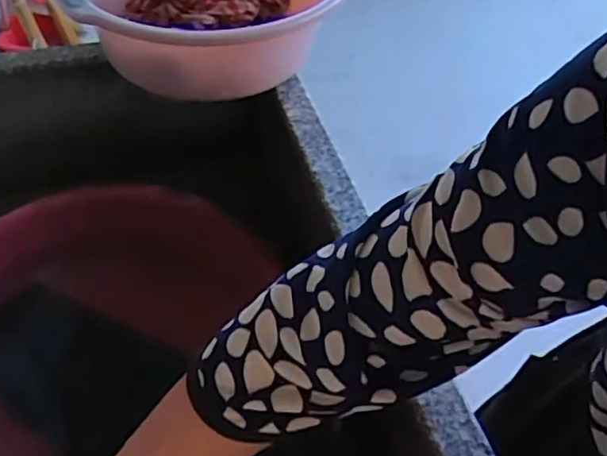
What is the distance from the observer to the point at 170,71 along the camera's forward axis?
56.9 cm

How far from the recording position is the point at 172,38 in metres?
0.514

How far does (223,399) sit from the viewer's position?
31.3cm

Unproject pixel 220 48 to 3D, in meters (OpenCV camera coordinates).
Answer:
(-0.077, -0.166, 0.526)

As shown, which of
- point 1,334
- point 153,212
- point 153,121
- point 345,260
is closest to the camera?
point 345,260

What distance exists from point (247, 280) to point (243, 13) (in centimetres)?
31.1

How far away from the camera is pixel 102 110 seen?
73.8 centimetres

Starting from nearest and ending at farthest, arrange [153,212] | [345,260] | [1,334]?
[345,260], [1,334], [153,212]

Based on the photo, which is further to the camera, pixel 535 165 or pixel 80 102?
pixel 80 102

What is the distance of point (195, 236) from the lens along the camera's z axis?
26.82 inches

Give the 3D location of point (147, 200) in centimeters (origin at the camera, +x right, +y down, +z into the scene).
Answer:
(-17.9, -3.1, 65.1)

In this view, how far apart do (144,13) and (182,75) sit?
99mm

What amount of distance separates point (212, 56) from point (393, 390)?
1.181ft

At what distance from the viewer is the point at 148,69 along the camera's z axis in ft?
1.877

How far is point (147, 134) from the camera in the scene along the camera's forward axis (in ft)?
2.602

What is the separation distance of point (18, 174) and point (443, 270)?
0.700 meters

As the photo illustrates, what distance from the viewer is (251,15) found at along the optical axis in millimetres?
637

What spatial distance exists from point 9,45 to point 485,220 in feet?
5.918

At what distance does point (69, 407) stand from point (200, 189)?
1.281 feet

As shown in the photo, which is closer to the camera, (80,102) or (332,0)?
(332,0)

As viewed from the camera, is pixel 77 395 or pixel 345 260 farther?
pixel 77 395

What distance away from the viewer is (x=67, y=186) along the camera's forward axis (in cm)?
82.8

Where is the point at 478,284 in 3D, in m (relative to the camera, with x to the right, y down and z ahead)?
(0.069, 0.022, 0.254)
